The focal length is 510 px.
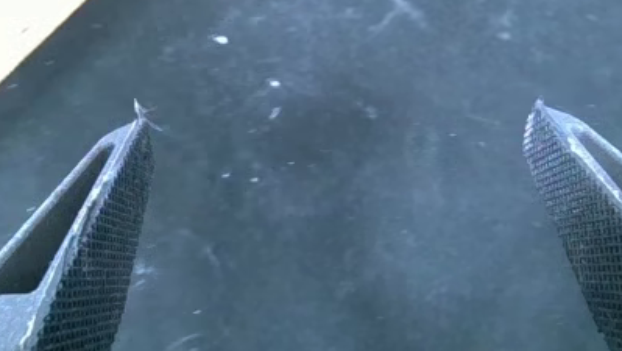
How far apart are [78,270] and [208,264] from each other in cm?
15.1

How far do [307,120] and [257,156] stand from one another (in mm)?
30

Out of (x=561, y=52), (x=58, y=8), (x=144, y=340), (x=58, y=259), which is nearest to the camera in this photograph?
(x=58, y=259)

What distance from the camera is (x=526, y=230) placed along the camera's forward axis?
24.0 cm

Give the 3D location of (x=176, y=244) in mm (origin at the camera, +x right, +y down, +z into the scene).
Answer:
(-61, 31, 227)

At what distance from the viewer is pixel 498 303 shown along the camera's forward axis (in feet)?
0.756

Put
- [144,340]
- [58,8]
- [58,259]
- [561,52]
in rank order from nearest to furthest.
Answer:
[58,259]
[144,340]
[58,8]
[561,52]

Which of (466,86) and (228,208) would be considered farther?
(466,86)

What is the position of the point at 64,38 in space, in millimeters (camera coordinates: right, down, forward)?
(-124, -69, 246)

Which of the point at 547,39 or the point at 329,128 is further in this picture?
the point at 547,39

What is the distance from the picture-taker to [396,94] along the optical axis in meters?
0.251

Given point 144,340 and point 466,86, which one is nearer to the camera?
point 144,340

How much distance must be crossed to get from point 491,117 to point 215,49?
0.142 meters

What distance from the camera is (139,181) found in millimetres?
106

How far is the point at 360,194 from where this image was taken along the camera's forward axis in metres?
0.238

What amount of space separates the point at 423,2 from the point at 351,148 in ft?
0.301

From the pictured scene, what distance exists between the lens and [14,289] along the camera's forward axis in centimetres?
7.5

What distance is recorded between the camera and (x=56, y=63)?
0.243 meters

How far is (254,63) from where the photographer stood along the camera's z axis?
0.249 meters

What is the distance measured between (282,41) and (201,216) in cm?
9.7

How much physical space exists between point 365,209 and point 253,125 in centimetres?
6.7

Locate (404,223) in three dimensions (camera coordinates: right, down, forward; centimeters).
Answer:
(4.3, 2.2, 23.6)

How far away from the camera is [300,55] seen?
0.827 feet
